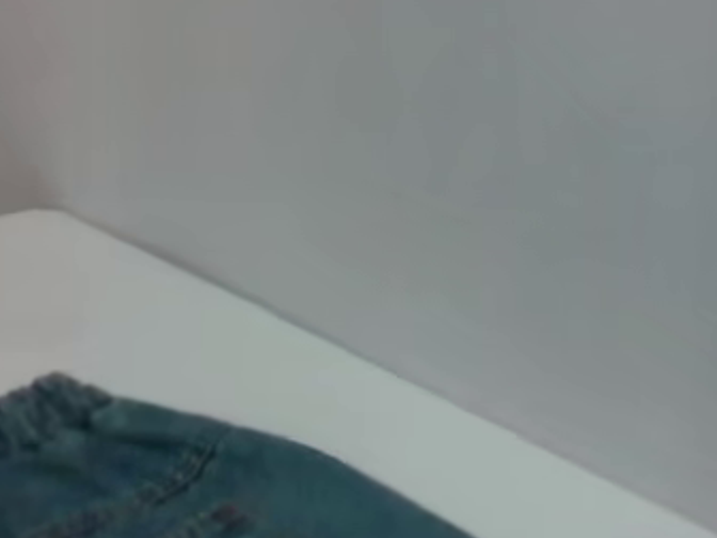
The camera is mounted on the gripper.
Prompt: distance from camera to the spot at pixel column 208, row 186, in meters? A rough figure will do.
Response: That's 0.73 m.

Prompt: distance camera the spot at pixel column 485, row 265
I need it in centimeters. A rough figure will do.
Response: 58 cm, roughly.

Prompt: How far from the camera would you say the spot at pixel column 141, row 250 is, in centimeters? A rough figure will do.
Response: Somewhere near 84 cm.

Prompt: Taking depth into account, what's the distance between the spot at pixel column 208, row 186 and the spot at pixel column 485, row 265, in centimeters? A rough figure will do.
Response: About 21 cm, straight-line.

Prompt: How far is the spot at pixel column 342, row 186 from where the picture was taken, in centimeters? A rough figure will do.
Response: It's roughly 64 cm from the lens.

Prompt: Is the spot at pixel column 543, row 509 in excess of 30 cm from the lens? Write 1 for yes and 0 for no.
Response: 1

